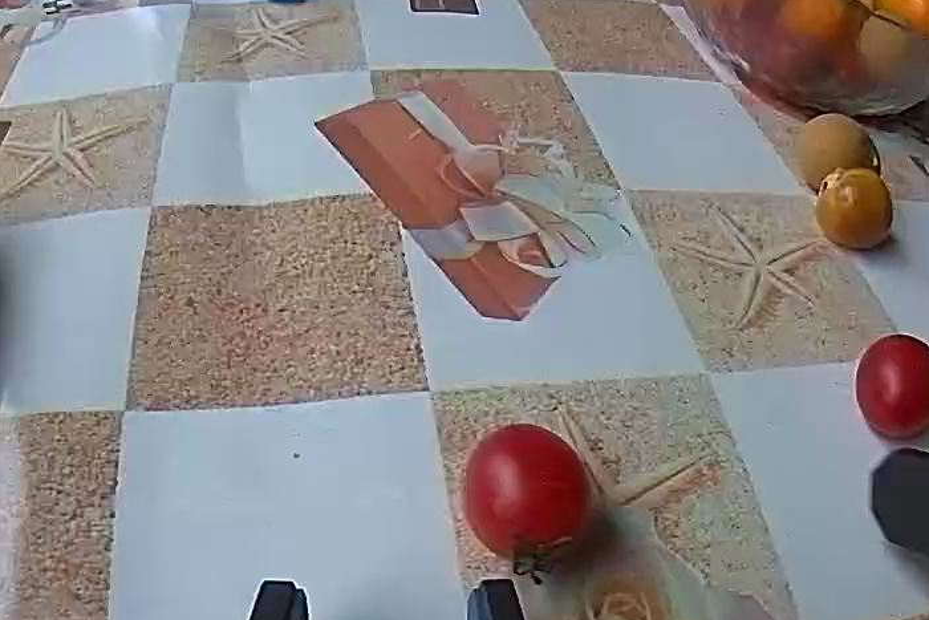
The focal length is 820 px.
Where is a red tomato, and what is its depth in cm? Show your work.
Pixel: (528, 489)
Opposite edges: (476, 444), (573, 541)
Apparent span = √((573 - 476)² + (541 - 444)²) = 137 px
True span ≈ 2.3 cm
Depth = focal length · true span / apparent span = 820 · 2.3 / 137 = 13.8 cm
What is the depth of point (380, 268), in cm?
19.1
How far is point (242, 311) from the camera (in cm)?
18.3
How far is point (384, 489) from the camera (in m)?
0.15
